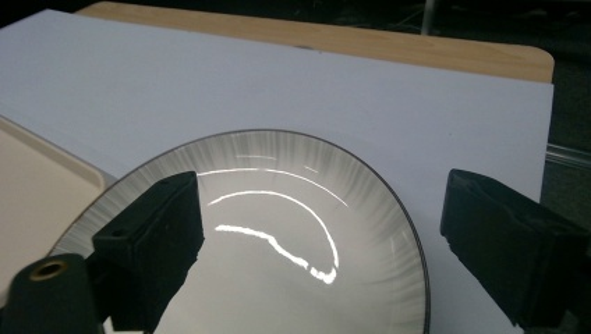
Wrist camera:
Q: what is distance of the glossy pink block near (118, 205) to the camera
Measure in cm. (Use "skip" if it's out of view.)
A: skip
Q: Locate a plate and estimate the distance from the camera (cm). (Use "skip" if it's out of view.)
A: (279, 244), 17 cm
Q: Which has the larger depth value, the point at (456, 16) or the point at (254, 235)?
A: the point at (456, 16)
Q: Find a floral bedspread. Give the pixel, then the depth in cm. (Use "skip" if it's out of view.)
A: skip
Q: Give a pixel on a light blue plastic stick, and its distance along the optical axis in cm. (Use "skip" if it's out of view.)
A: skip
